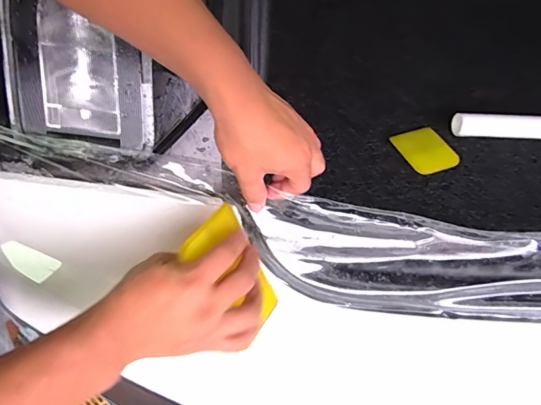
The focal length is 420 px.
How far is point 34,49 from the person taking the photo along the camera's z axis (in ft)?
1.254

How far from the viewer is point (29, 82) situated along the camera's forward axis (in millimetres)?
392

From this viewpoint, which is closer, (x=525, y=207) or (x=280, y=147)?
(x=280, y=147)

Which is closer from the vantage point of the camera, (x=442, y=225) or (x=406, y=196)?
(x=442, y=225)

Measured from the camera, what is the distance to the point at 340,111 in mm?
608

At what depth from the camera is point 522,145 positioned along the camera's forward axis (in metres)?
0.589

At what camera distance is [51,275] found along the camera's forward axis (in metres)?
0.429

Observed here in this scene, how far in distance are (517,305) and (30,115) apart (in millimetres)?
533

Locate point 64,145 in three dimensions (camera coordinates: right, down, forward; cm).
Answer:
(-20.3, -5.6, 39.9)

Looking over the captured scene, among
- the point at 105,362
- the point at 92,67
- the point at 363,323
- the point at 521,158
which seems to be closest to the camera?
the point at 105,362

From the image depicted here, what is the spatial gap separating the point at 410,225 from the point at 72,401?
1.119 feet

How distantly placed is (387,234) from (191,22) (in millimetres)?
275

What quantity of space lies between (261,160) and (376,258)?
0.184 m

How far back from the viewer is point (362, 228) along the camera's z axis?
42.6 cm

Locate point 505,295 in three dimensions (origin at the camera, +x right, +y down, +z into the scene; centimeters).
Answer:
(24.4, 9.7, 44.9)

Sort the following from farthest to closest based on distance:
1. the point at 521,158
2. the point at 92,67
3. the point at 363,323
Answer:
the point at 521,158 > the point at 363,323 > the point at 92,67

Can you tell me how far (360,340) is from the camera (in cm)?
51.4

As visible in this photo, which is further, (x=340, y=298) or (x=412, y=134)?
(x=412, y=134)

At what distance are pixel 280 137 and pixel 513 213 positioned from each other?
33.6 cm

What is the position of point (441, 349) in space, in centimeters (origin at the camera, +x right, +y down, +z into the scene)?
(21.7, 18.7, 54.4)

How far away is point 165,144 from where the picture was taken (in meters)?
0.404

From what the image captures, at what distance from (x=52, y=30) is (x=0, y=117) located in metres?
0.102

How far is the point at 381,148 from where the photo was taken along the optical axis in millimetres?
570
